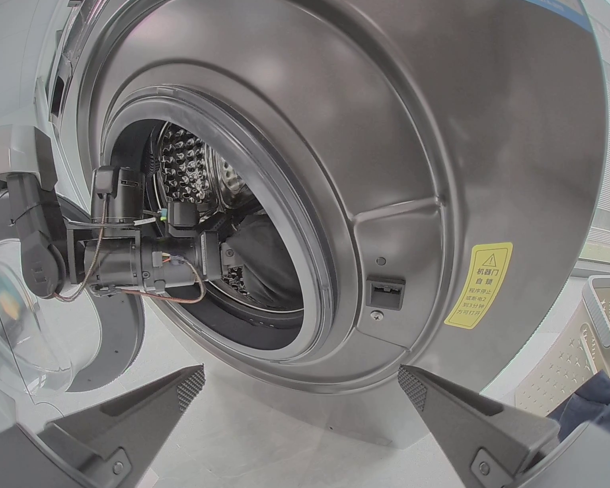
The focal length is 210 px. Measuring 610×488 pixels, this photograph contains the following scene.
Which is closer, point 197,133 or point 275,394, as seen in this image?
point 197,133

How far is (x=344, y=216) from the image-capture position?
9.8 centimetres

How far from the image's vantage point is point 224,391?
483 mm

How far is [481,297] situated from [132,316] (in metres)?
0.460

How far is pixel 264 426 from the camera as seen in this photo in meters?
0.391

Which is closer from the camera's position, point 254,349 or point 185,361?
point 254,349

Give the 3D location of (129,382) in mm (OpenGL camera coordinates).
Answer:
(-644, -498, -500)

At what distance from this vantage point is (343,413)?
23.9 centimetres

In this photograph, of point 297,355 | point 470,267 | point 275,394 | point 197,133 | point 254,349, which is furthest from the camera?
point 275,394

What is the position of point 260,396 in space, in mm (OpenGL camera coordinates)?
(-99, -342, -386)

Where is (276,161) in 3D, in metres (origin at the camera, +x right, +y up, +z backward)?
(-0.013, 0.039, -0.095)

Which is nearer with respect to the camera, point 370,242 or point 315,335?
point 370,242

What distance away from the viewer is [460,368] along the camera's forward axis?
0.105 meters

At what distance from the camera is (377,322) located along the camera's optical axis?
0.403ft

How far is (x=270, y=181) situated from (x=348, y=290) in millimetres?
75

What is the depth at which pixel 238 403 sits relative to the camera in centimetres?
44.9

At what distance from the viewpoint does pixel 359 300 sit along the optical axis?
120mm

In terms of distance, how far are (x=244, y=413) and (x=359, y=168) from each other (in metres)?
0.613

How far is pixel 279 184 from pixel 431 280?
8.6 centimetres

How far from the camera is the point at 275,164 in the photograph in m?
0.095

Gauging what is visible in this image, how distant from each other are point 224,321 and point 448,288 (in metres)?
0.319

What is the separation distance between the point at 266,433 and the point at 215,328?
338 millimetres

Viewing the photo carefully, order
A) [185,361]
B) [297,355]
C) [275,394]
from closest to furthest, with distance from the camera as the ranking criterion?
[297,355] < [275,394] < [185,361]
